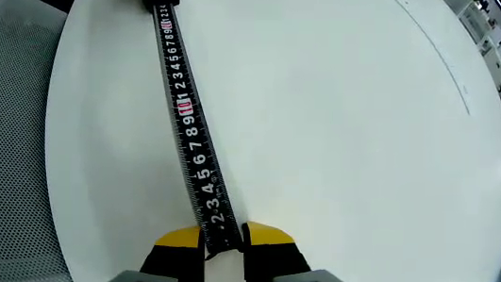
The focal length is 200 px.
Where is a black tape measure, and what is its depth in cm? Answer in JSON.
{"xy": [211, 207], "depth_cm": 11.6}
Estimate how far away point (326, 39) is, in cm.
17.2
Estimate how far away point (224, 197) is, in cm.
11.8
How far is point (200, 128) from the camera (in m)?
0.14
